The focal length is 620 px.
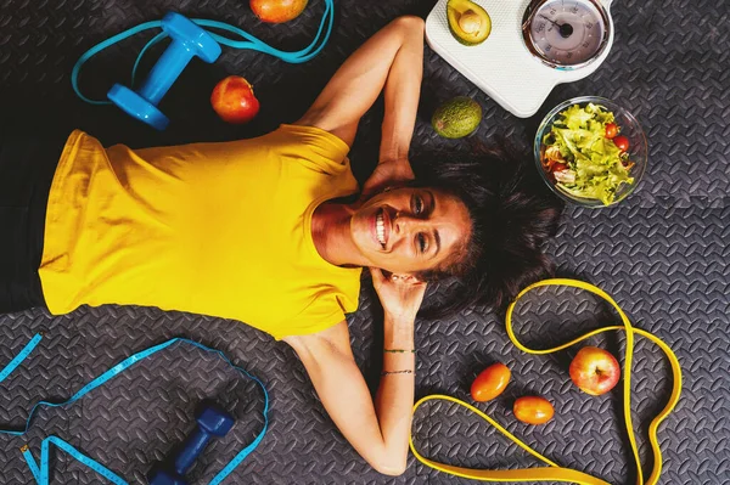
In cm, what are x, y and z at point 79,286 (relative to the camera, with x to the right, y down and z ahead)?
(-50, 8, 108)

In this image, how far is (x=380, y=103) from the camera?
1.34 m

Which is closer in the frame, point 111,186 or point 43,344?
point 111,186

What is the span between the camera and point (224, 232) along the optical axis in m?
1.07

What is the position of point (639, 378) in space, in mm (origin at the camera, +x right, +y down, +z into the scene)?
(590, 293, 1329)

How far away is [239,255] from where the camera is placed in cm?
108

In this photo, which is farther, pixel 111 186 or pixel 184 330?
pixel 184 330

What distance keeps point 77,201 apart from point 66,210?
0.02 meters

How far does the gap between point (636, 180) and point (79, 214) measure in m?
1.09

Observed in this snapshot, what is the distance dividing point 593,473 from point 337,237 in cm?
77

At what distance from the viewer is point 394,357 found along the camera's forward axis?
1250mm

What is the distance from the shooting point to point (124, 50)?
4.37 ft

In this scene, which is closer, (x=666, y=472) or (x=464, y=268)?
(x=464, y=268)

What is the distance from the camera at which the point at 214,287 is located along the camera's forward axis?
1090mm

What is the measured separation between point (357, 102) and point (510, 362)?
2.09ft

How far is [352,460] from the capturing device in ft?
4.30

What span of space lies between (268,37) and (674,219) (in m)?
0.97

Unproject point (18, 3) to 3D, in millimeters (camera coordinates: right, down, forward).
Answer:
(-748, -518, 1336)

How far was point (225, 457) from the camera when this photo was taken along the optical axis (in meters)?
1.31

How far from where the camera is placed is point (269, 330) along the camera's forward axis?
1.16m

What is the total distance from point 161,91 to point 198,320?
1.57ft
